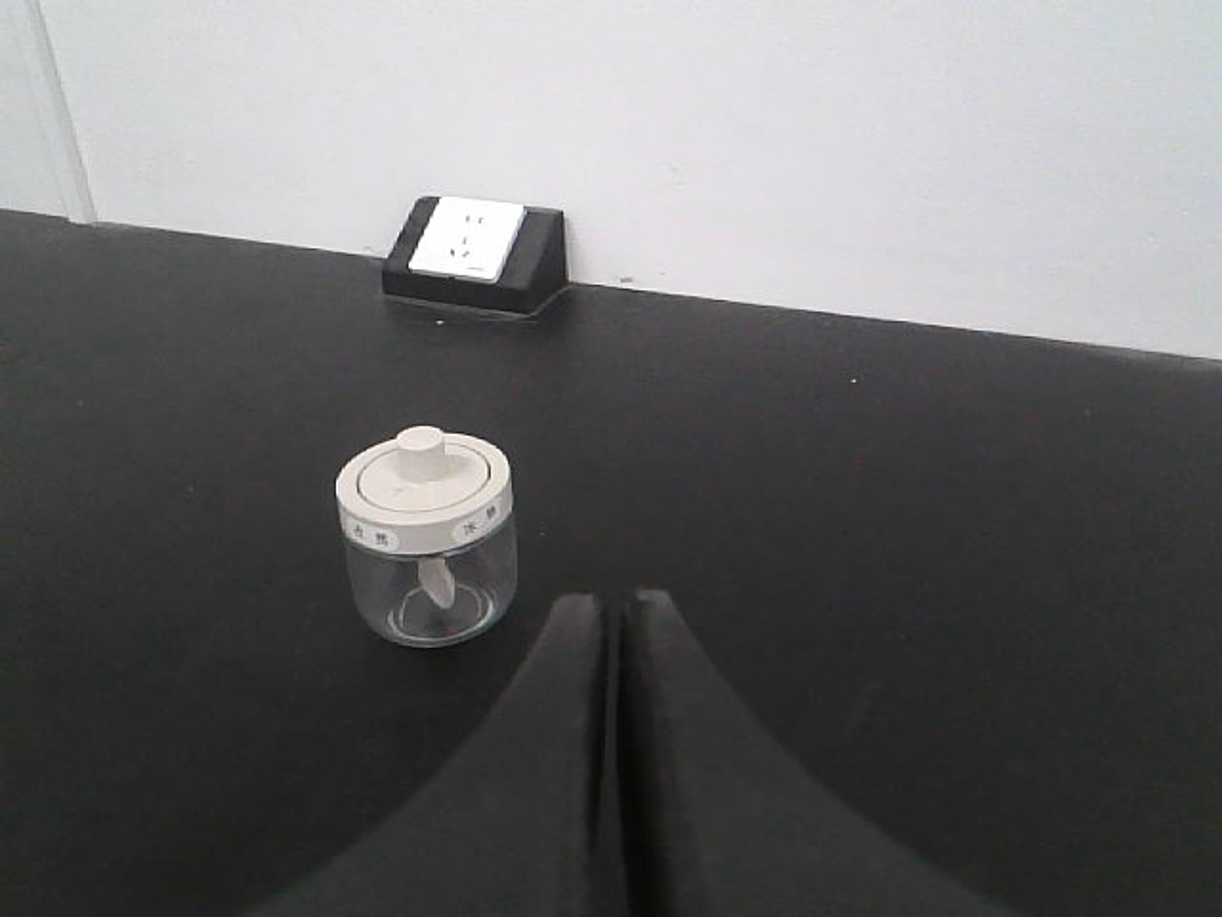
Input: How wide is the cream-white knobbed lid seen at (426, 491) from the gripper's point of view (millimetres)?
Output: around 79 mm
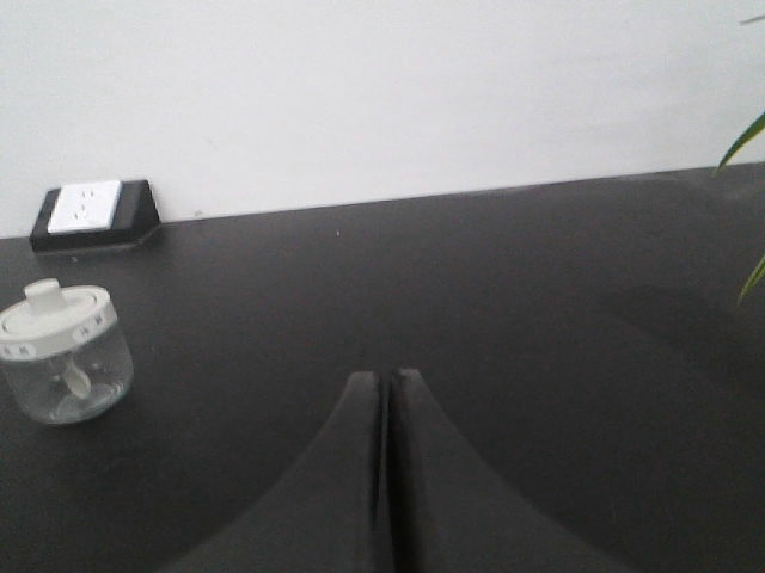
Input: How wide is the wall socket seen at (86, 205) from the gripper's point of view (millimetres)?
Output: around 91 mm
